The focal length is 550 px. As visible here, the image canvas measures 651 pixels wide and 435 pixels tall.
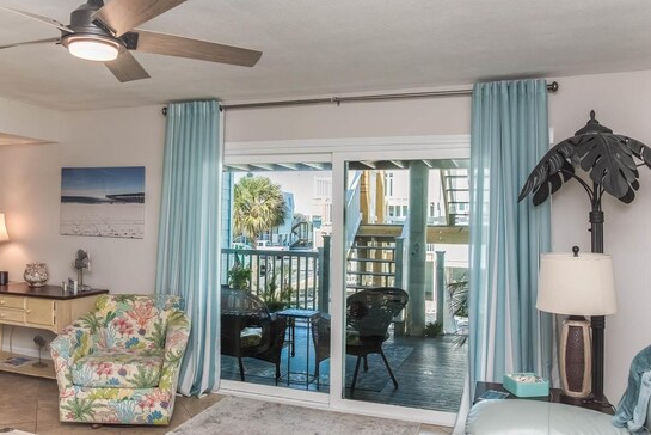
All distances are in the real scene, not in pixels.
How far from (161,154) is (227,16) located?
2.31 m

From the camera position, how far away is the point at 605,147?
2906mm

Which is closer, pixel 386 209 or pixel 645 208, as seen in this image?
pixel 645 208

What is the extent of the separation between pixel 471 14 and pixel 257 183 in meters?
2.38

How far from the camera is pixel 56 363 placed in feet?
11.7

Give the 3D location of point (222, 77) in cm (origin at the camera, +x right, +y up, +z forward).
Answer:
(-71, 97, 375)

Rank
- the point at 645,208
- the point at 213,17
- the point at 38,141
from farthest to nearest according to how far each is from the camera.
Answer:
the point at 38,141
the point at 645,208
the point at 213,17

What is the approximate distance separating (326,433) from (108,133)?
322 cm

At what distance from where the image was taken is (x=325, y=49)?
10.3 ft

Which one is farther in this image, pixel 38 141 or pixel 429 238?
pixel 38 141

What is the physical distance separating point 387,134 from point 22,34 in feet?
7.92

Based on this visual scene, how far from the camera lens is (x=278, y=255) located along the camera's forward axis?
4439mm

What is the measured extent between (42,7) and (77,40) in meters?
0.75

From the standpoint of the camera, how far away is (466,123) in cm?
386

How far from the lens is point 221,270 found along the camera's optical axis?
4580mm

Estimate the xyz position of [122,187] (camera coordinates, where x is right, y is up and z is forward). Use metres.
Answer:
(-1.81, 0.27, 4.81)

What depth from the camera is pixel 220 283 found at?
450 centimetres

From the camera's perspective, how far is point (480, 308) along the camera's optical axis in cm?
371

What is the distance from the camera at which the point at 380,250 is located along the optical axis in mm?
4164

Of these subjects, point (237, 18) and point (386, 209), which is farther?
point (386, 209)

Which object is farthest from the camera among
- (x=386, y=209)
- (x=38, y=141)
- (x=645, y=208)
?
(x=38, y=141)

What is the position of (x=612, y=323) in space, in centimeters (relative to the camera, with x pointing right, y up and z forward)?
(181, -67, 355)

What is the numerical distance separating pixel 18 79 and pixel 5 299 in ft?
6.29
